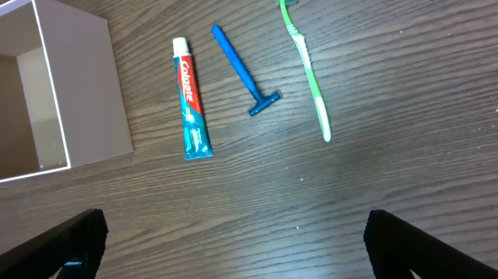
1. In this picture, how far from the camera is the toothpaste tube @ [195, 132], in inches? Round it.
Approximately 13 inches
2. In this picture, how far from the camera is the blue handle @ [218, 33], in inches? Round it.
Approximately 12 inches
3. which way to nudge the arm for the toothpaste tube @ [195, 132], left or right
Left
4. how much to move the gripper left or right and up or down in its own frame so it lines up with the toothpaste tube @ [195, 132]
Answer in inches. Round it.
2 inches to the left / 3 inches down
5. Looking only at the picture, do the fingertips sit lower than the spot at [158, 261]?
No
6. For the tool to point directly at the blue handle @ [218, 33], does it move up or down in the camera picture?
Up
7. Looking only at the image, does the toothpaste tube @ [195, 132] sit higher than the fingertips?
Yes
